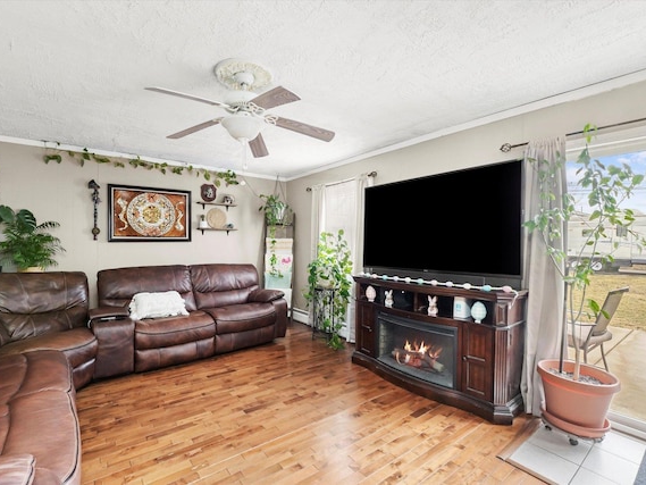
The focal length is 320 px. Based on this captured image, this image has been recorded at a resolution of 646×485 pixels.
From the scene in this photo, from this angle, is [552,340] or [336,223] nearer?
[552,340]

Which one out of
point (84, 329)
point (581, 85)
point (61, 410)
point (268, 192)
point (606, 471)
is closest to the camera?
point (61, 410)

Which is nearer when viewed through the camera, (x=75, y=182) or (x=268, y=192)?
(x=75, y=182)

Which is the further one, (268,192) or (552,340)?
(268,192)

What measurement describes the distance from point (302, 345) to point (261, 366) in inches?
30.9

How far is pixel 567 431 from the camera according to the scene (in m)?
2.15

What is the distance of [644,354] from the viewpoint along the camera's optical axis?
2.40 m

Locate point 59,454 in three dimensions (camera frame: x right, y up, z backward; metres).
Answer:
(-1.04, -0.83, -1.23)

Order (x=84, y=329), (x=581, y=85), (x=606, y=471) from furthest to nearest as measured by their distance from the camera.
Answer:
(x=84, y=329) > (x=581, y=85) > (x=606, y=471)

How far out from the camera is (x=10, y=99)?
2.49 meters

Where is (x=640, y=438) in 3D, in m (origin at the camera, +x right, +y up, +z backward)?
(2.10, -1.30, -2.22)

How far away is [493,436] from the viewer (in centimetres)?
227

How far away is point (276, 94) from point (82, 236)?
344 centimetres

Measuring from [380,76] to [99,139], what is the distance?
10.3 feet

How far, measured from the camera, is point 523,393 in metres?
2.61

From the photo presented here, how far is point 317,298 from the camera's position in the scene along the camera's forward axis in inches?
179

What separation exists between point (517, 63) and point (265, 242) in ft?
13.6

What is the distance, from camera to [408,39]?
1816 millimetres

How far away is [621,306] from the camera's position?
2464 mm

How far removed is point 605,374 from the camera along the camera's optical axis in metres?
2.24

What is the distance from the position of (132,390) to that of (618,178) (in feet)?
13.3

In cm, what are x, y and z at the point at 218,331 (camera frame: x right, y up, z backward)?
(-119, -101, -362)

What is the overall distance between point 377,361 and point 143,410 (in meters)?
2.12
